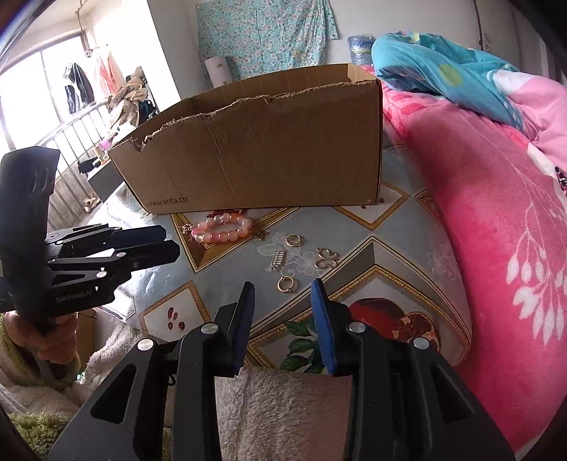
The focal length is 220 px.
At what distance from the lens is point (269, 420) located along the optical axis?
0.097 metres

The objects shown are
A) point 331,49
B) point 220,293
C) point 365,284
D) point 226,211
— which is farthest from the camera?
point 331,49

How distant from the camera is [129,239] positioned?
16.2 centimetres

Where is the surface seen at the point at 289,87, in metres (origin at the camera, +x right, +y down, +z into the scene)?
(0.014, -0.238, 0.296)

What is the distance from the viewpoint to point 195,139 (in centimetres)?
16.7

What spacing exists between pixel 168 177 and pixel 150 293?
0.123 meters

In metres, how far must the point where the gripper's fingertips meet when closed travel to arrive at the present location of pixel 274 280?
0.032

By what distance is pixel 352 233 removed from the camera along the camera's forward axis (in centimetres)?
17.5

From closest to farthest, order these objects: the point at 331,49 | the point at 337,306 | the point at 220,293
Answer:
1. the point at 337,306
2. the point at 220,293
3. the point at 331,49

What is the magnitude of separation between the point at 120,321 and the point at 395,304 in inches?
9.43

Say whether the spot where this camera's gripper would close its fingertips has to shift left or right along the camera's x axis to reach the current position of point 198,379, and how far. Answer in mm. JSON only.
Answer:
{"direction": "left", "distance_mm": 26}

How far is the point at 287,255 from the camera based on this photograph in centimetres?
17.4

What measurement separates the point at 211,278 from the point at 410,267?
0.158m

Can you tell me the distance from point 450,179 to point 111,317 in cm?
38.6

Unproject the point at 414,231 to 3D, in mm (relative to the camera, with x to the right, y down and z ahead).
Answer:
(114, -3, 161)

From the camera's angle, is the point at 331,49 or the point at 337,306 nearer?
the point at 337,306

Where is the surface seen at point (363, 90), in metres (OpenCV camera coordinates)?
(0.055, -0.096, 0.115)

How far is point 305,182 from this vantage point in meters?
0.186

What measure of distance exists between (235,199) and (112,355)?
209mm

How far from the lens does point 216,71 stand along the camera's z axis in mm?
1539

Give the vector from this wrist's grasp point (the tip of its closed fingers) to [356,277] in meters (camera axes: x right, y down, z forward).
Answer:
(0.052, -0.006, 0.016)

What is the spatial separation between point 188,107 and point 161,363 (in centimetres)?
41.1

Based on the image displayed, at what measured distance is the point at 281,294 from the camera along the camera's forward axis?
0.151 meters

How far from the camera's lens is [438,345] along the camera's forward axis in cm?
9.6

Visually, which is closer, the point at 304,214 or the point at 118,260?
the point at 118,260

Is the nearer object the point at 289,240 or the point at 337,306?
the point at 337,306

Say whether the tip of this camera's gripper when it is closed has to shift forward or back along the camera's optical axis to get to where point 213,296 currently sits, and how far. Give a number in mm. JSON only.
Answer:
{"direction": "forward", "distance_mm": 32}
